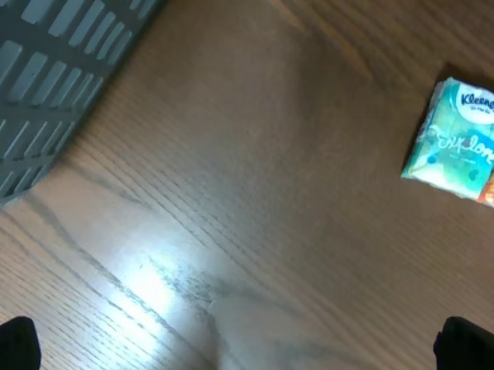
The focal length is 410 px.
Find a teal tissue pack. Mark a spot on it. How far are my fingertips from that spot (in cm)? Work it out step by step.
Where the fingertips would meet: pixel (228, 343), depth ≈ 9.5 cm
Teal tissue pack: pixel (471, 114), depth ≈ 28.1 cm
Ahead = object depth − fingertip depth = 28.1 − 9.5 = 18.6 cm
Right of the fingertips ≈ 16.6 cm
Down from the fingertips ≈ -9.1 cm
Distance = √(ahead² + right² + down²) = √(18.6² + 16.6² + (-9.1)²) = 26.5 cm
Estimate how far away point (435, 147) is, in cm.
28.7
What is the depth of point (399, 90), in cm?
31.0
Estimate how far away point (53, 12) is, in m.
0.181
